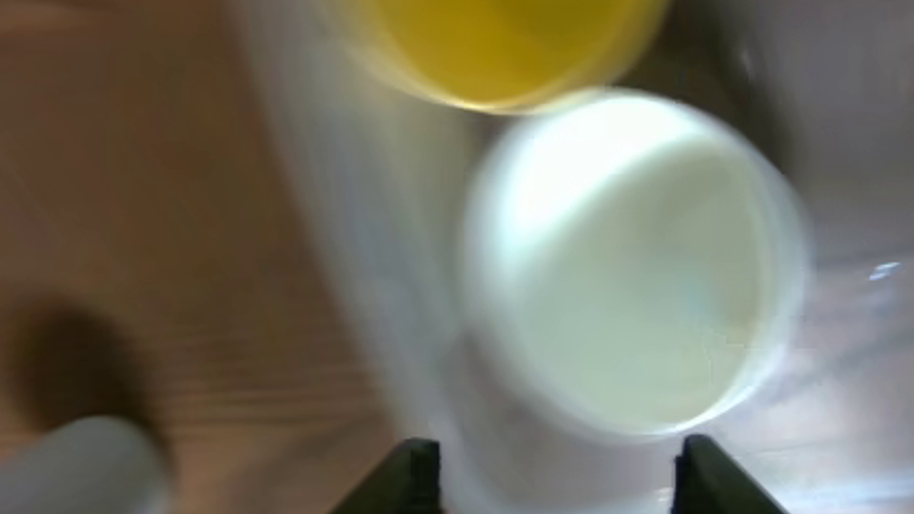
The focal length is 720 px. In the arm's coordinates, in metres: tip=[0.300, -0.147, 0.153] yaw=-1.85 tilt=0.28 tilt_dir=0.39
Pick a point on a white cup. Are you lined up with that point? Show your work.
White cup: pixel (639, 243)
Going straight down, the gripper lands at: (593, 286)
Offset right in the image ≈ 0.010 m
Offset up in the image ≈ 0.011 m
Image right, in the arm's axes = (cos(yaw), sin(yaw)) = (cos(-1.85), sin(-1.85)) = (-0.276, -0.961)
Image up, in the arm's axes = (-sin(yaw), cos(yaw)) = (0.961, -0.276)
Move = offset right * image right + offset up * image up = 0.010 * (-0.276, -0.961) + 0.011 * (0.961, -0.276) = (0.008, -0.013) m
Goal = tip + move = (0.300, -0.147) + (0.008, -0.013) = (0.308, -0.160) m
Distance to move = sqrt(0.008^2 + (-0.013)^2) = 0.015 m
Lined up (within 0.02 m)? 0.015 < 0.02, so yes
